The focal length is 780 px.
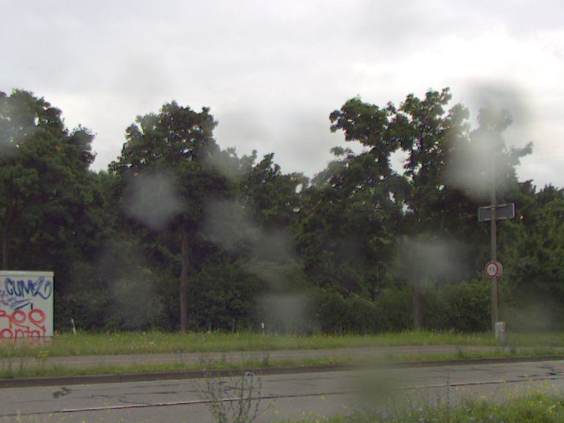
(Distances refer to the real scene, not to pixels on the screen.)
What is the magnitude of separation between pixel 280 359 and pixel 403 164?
23.5 metres

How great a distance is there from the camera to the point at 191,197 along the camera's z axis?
3937cm

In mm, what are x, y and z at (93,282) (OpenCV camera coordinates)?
(-11812, 4205, 47510)

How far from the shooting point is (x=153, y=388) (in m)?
12.0

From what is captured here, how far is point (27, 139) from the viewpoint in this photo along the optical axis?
42.0m

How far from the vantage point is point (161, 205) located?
3817 centimetres

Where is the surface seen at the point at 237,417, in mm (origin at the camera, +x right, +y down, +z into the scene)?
(-379, 1673, 6466)

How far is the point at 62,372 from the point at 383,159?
28232mm

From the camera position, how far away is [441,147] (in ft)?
123

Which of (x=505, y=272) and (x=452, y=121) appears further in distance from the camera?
(x=505, y=272)

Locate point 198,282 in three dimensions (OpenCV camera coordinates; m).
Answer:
(-4.52, 3.68, 41.62)

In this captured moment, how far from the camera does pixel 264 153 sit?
55.8 meters

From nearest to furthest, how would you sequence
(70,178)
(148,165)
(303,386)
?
1. (303,386)
2. (148,165)
3. (70,178)

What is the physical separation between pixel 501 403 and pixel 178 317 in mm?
33167

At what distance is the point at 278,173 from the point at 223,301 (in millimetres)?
16972

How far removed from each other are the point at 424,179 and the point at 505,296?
10.1 meters

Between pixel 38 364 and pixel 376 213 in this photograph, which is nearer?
pixel 38 364

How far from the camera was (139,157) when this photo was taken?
130 ft

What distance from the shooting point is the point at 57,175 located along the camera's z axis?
148 ft

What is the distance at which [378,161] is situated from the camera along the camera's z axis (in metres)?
40.0

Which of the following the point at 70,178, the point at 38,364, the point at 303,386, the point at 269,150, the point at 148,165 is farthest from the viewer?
the point at 269,150

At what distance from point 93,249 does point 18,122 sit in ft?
28.7

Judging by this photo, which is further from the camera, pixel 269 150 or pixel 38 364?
pixel 269 150
